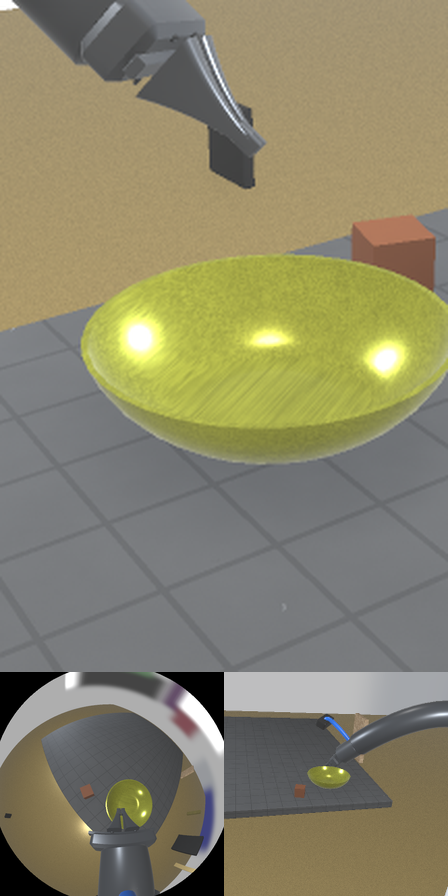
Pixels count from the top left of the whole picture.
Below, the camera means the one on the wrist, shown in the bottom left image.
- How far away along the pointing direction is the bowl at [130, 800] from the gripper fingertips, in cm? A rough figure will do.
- 10 centimetres
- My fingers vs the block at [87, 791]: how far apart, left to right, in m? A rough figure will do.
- 0.10 metres left
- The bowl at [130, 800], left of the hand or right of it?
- Right
